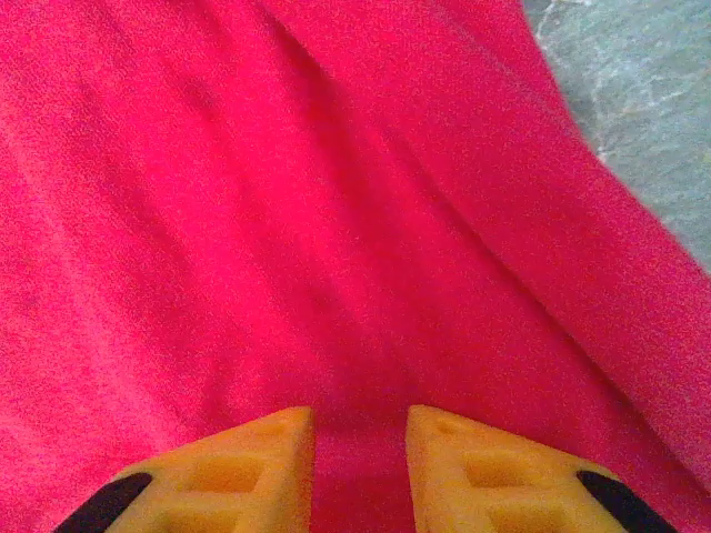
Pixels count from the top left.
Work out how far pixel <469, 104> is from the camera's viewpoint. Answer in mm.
The depth is 71 mm.
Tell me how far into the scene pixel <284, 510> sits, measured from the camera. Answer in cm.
Close to 6.2 cm.
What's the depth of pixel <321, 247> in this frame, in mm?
About 86 mm from the camera.
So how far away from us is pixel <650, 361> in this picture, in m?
Estimated at 0.071 m.
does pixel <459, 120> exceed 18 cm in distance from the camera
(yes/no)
no
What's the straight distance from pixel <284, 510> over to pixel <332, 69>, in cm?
~7.2 cm
